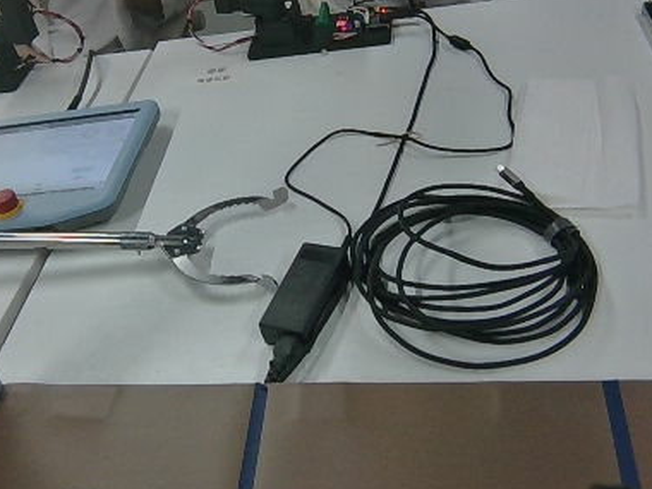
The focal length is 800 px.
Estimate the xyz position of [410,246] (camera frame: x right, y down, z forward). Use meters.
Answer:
(0.079, 0.001, 0.754)

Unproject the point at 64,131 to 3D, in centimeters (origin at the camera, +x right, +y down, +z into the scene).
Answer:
(-32.8, -14.2, 98.1)

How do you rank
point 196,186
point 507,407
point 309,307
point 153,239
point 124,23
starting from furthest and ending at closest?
point 124,23, point 196,186, point 153,239, point 309,307, point 507,407

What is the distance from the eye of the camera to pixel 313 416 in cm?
55.9

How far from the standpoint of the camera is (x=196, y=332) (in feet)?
2.418

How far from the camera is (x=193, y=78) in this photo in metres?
1.081

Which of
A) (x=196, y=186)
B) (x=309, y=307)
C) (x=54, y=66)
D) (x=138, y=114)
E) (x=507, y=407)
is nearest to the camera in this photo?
(x=507, y=407)

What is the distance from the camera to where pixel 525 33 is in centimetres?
100.7

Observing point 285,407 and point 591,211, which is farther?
point 591,211

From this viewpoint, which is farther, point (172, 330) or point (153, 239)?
point (153, 239)

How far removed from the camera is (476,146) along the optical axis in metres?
0.860

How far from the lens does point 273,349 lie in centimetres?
70.6

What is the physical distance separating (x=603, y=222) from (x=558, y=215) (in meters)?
0.041

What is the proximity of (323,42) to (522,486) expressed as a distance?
71.7 centimetres

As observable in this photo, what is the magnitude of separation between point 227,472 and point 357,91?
0.568 meters

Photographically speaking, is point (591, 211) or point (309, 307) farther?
point (591, 211)

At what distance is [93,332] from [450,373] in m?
0.341

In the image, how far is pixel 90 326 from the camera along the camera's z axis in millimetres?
765

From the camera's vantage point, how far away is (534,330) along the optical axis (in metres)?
0.665

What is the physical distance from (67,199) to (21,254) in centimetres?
8.0

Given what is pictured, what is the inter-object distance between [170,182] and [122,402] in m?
0.369

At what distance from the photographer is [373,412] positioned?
0.553m

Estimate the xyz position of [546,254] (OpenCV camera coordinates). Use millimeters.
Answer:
(196, 9, 726)
